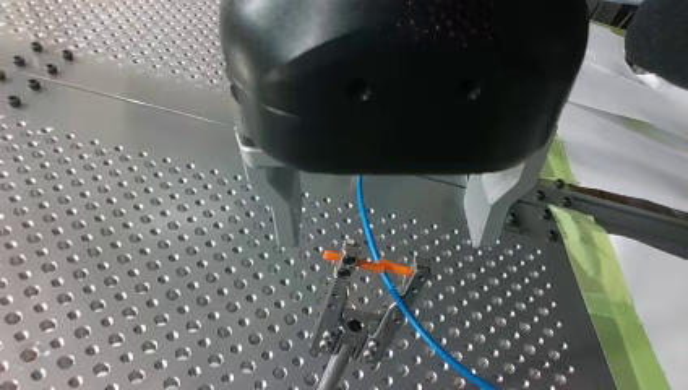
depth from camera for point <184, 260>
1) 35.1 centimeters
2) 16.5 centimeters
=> 1
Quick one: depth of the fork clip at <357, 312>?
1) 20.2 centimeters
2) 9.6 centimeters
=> 1
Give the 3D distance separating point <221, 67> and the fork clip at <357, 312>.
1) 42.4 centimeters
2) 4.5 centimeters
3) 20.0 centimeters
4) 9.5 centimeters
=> 1
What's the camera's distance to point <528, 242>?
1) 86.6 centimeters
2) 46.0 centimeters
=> 2
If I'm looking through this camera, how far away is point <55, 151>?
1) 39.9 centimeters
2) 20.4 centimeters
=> 1
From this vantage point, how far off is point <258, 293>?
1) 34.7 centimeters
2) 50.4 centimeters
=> 1
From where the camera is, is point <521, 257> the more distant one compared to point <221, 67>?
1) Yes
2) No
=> 2
